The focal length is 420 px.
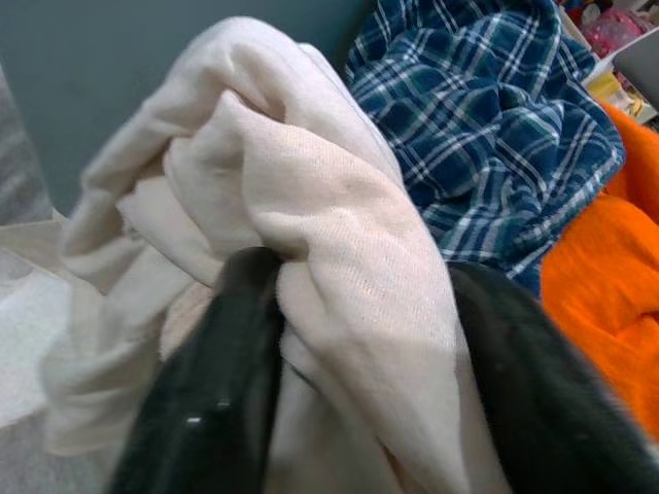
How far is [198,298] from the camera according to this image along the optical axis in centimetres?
10.7

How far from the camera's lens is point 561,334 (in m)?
0.07

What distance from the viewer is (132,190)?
123mm

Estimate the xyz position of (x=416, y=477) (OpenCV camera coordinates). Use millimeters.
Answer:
(12, 34, 61)

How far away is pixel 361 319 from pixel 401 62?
15.2 centimetres

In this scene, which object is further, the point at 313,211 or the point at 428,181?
the point at 428,181

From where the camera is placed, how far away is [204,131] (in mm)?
97

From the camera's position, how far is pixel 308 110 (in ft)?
0.29

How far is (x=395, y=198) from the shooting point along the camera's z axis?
0.08 metres

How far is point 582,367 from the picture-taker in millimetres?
59

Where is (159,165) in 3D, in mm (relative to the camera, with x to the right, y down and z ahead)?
(-49, -22, 117)

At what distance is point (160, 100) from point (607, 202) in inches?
6.24

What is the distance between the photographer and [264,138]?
8.3cm

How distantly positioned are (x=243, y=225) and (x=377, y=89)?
10.8cm

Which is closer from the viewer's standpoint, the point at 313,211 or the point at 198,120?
the point at 313,211

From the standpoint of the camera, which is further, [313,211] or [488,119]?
[488,119]

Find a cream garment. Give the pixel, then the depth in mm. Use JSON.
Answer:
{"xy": [309, 205], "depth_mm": 78}
